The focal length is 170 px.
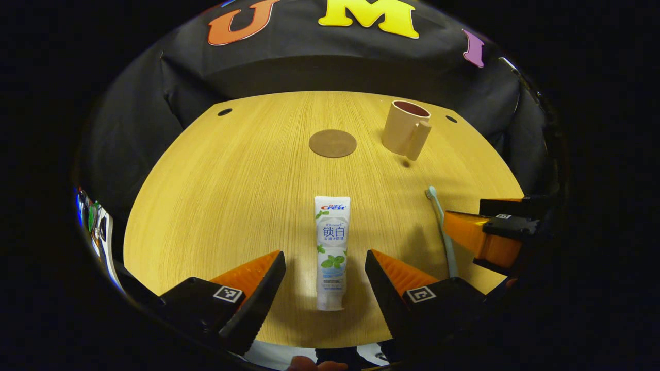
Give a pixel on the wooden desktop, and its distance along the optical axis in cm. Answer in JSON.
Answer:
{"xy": [231, 185], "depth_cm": 23.5}

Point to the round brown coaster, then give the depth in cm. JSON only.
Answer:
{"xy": [332, 144], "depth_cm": 30.2}

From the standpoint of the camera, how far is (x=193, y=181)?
0.23 meters

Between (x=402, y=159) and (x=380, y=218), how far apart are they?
0.487 feet

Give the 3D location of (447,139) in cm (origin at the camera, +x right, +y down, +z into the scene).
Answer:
(33.0, -16.0, 35.4)

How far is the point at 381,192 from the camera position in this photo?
0.24m

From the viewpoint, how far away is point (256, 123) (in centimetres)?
35.1

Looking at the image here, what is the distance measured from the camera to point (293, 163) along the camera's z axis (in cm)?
26.9

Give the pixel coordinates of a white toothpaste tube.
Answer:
(331, 250)

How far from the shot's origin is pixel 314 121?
1.166 ft

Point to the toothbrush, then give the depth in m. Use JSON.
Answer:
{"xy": [449, 253], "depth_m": 0.172}

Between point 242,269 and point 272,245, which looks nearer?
point 242,269

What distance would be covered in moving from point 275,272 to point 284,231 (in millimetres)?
88

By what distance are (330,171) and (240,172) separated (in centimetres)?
15.5

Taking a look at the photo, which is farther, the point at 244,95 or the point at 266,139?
the point at 244,95

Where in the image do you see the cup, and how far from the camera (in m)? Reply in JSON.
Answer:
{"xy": [406, 128], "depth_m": 0.247}

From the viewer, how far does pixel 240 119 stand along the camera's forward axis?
37.0 centimetres

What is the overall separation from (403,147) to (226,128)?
42.4 cm

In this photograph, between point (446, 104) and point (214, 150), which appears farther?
point (446, 104)

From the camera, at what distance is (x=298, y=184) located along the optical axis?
24.2cm

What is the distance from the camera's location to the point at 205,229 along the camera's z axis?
0.18 m

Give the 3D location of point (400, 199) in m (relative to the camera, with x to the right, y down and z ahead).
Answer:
(0.107, 0.016, 0.231)
